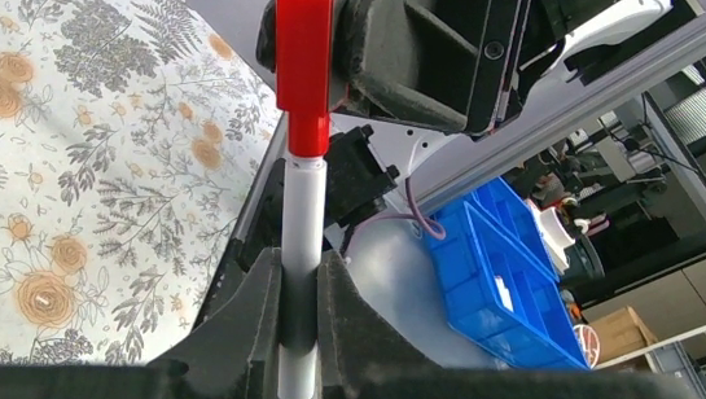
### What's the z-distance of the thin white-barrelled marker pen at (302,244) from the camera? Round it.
12 centimetres.

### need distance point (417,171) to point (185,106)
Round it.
Somewhere around 42 centimetres.

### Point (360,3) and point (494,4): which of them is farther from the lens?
Point (494,4) is farther.

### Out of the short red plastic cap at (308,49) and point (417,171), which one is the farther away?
Point (417,171) is further away.

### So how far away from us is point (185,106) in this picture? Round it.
60 centimetres.

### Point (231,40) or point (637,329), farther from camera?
My answer is point (637,329).

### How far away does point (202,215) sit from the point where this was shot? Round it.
Looks like 53 centimetres.

